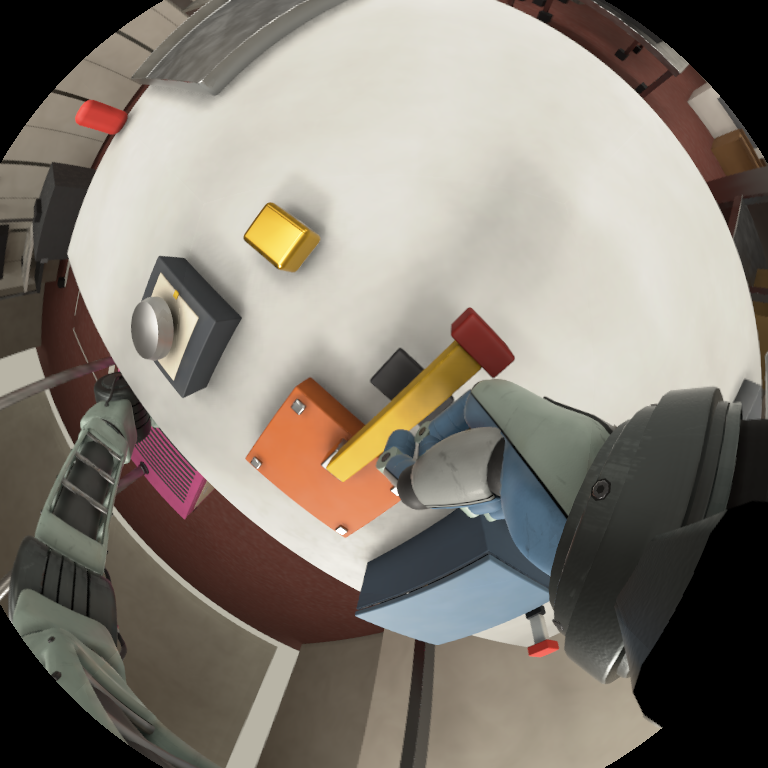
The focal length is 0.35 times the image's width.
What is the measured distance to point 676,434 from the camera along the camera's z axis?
22mm

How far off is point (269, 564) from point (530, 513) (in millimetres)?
2444

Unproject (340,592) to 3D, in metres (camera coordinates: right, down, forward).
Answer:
(-0.358, 1.716, 1.709)

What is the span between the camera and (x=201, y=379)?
0.259m

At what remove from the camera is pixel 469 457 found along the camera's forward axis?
0.073 m

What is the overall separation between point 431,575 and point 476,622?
4.86 inches

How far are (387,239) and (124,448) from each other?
49.3 cm

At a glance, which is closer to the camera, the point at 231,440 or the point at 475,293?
the point at 475,293

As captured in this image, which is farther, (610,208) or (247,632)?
(247,632)

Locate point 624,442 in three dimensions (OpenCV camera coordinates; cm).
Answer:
(4.3, 1.0, 3.3)

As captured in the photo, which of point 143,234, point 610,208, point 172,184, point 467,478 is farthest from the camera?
point 143,234

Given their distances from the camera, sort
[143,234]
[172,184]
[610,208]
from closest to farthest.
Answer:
[610,208], [172,184], [143,234]

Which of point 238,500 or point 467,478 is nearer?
point 467,478

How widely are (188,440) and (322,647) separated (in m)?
3.836

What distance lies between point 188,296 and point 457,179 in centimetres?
28.3

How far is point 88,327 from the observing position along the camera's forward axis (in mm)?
1376

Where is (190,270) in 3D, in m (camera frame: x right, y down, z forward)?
(-0.224, -0.131, 0.233)

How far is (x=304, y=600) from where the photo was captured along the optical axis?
1.862 m

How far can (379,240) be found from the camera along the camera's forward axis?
0.710 feet

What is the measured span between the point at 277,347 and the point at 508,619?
0.437 m

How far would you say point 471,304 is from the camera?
0.222 meters

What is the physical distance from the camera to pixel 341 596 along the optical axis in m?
1.732

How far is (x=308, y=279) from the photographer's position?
0.234 metres
